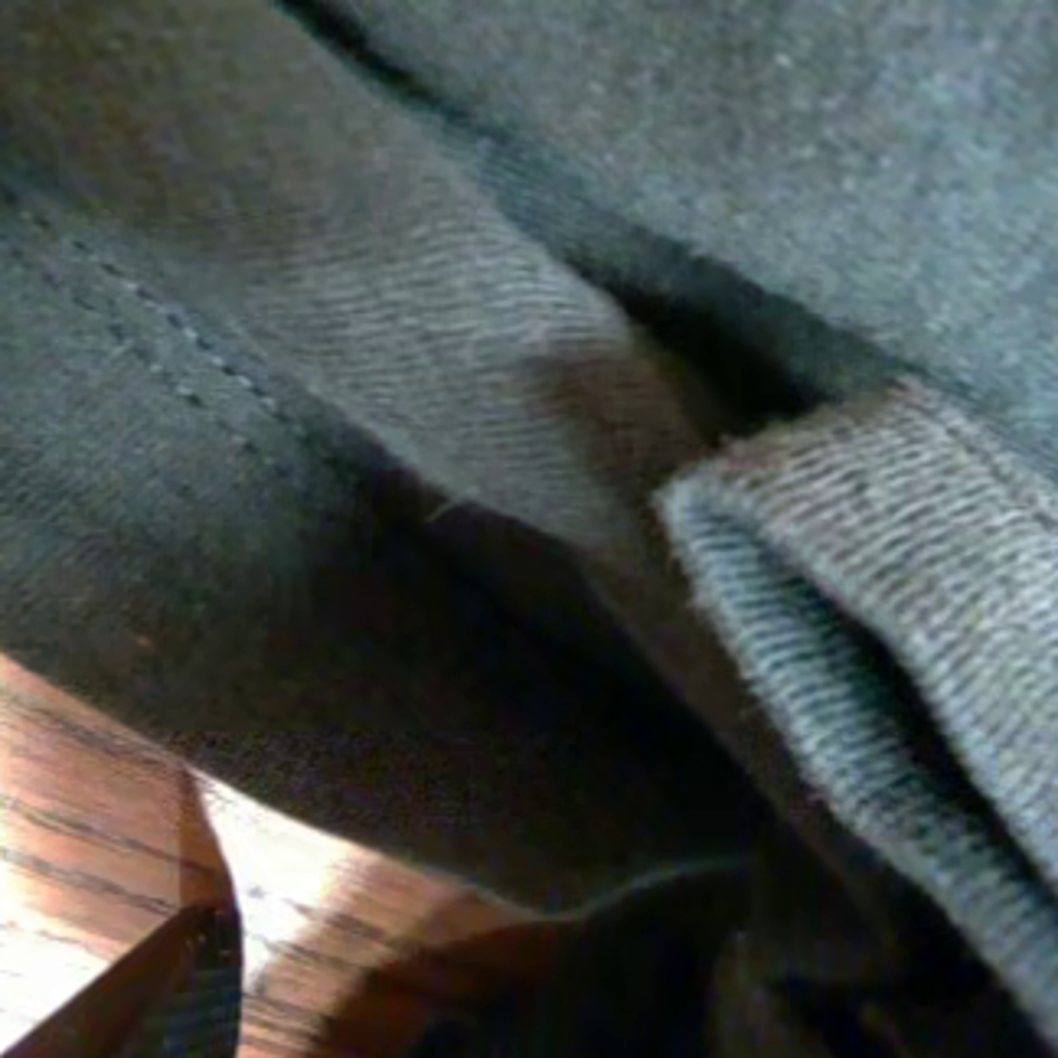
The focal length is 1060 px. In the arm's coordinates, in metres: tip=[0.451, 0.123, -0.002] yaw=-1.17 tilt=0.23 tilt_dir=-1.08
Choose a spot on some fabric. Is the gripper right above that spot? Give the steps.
Fabric: pixel (697, 435)
Going straight down, the gripper lands at: (467, 960)
Offset right in the picture ~ 0.011 m
Offset up in the picture ~ 0.053 m
Picture right, in the arm's axes = (cos(yaw), sin(yaw)) = (cos(-1.17), sin(-1.17)) = (0.390, -0.921)
Picture up, in the arm's axes = (-sin(yaw), cos(yaw)) = (0.921, 0.390)
Move = offset right * picture right + offset up * picture up = 0.011 * (0.390, -0.921) + 0.053 * (0.921, 0.390) = (0.053, 0.011) m
Goal = tip + move = (0.451, 0.123) + (0.053, 0.011) = (0.504, 0.134) m
Distance to move = sqrt(0.053**2 + 0.011**2) = 0.054 m
Lined up (within 0.02 m)? 0.054 >= 0.02, so no
